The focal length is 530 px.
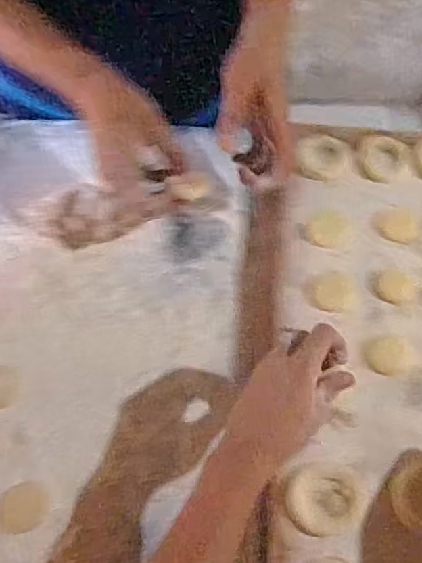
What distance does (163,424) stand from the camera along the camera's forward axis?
1.836ft

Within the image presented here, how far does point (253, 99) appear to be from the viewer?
570 mm

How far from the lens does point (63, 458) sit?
0.549 metres

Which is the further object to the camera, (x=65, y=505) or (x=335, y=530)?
(x=65, y=505)

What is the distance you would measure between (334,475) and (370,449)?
45 mm

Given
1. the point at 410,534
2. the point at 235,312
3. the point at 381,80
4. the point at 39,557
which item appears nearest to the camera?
the point at 410,534

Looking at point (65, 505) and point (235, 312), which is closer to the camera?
point (65, 505)

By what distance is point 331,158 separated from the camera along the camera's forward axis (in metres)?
0.643

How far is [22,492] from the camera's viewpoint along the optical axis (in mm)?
538

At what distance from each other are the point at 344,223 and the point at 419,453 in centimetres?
26.6

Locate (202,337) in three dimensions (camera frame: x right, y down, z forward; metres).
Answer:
(-0.005, 0.064, 0.605)

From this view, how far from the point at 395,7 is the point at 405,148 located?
1.411 meters

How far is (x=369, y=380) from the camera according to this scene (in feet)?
1.713

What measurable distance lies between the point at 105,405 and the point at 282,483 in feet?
0.678

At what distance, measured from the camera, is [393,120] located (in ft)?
6.532

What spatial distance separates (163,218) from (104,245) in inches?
3.05

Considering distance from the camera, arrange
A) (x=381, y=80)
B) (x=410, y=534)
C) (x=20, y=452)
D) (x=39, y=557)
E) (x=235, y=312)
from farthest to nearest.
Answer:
1. (x=381, y=80)
2. (x=235, y=312)
3. (x=20, y=452)
4. (x=39, y=557)
5. (x=410, y=534)

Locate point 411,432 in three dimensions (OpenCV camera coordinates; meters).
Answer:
(0.200, 0.151, 0.494)

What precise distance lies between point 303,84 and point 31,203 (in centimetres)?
153.7

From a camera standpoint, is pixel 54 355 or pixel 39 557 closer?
pixel 39 557

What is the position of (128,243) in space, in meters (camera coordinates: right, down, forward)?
(-0.091, -0.041, 0.672)

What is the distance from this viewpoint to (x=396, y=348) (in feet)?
1.754

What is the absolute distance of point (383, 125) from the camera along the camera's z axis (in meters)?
2.011
